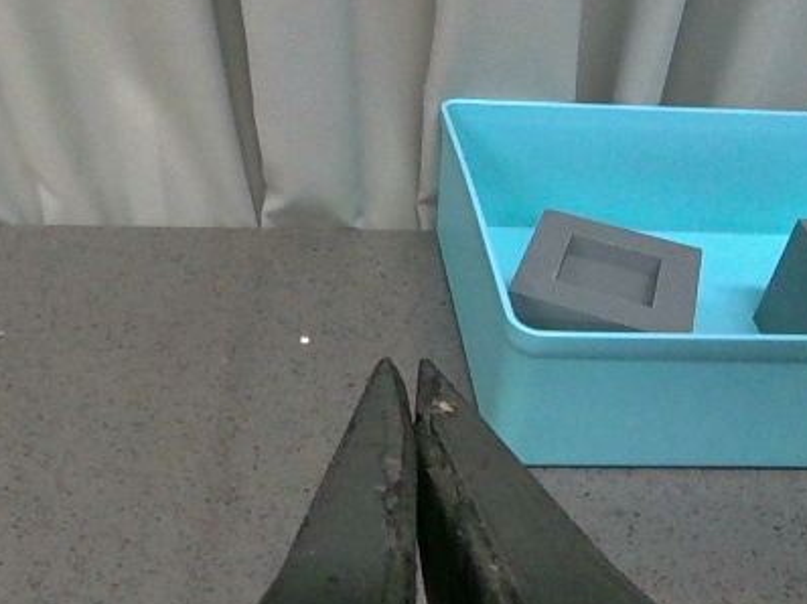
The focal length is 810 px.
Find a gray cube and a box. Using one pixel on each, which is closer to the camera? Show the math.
Gray cube: pixel (589, 276), depth ~ 44.3 cm
Box: pixel (647, 424), depth ~ 39.9 cm
Depths: 39.9 < 44.3
Answer: box
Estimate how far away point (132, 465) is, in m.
0.42
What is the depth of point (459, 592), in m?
0.08
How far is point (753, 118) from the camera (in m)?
0.57
